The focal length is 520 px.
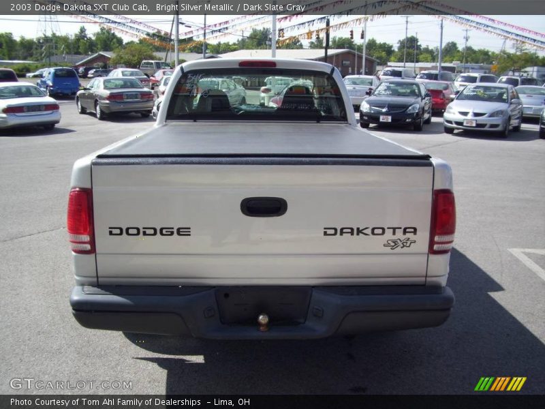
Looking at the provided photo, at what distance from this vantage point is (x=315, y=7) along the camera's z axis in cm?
3012

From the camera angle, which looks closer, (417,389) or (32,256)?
(417,389)

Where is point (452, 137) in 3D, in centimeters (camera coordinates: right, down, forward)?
(563, -211, 1641)

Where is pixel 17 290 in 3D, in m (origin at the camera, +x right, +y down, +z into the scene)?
(-2.30, 0.78, 4.72)

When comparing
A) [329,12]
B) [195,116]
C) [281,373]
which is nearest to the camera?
[281,373]

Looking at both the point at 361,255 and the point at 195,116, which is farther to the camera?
the point at 195,116

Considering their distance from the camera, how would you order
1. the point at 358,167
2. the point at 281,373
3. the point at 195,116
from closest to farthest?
the point at 358,167, the point at 281,373, the point at 195,116

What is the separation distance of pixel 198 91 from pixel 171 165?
2.53 metres

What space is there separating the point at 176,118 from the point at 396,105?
43.3 feet

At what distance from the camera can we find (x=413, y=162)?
9.43ft

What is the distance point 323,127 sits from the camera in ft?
15.4

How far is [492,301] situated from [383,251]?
87.7 inches

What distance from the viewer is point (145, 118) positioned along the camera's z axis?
2144 centimetres

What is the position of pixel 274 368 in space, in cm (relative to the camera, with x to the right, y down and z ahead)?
(1, 111, 355)

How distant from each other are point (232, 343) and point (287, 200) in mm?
1543

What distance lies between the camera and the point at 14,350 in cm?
372

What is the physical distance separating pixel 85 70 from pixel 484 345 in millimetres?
63161

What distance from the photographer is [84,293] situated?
9.52ft

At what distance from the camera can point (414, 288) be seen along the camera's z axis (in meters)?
3.00

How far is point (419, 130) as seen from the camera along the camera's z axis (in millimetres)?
17750

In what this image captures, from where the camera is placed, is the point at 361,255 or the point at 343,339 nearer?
the point at 361,255

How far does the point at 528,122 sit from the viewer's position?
2191 centimetres

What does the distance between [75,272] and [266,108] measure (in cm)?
283
